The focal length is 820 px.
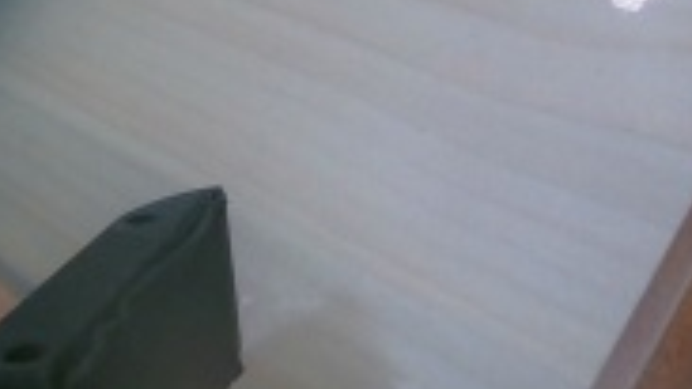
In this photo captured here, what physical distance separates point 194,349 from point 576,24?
9.3cm

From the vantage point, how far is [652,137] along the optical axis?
5.06 inches

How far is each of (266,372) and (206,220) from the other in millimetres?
66

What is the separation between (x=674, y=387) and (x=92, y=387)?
0.048 meters

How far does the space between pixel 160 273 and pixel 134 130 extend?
4.93 inches

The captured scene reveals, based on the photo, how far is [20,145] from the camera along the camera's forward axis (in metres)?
0.223

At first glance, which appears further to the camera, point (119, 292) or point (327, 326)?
point (327, 326)

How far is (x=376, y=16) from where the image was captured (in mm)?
173

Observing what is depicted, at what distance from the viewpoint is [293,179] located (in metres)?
0.168

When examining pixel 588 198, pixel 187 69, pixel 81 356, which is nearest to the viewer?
pixel 81 356

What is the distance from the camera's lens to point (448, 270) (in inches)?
5.55

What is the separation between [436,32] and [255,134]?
0.147ft

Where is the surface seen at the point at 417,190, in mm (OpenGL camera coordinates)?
(14, 1, -151)

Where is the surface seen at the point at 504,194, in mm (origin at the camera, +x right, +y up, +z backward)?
(28, 0, -140)

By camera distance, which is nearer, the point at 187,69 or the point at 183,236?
the point at 183,236

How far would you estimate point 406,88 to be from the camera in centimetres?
16.1

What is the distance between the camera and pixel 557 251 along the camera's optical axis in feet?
0.429

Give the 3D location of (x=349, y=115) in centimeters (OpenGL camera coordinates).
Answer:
(0.1, 1.6, -16.7)

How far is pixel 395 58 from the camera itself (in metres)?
0.166

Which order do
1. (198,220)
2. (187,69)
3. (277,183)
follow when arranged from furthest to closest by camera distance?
(187,69) → (277,183) → (198,220)

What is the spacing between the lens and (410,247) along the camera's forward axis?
14.7 centimetres

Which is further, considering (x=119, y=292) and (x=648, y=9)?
(x=648, y=9)

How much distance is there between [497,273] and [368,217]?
0.097 ft
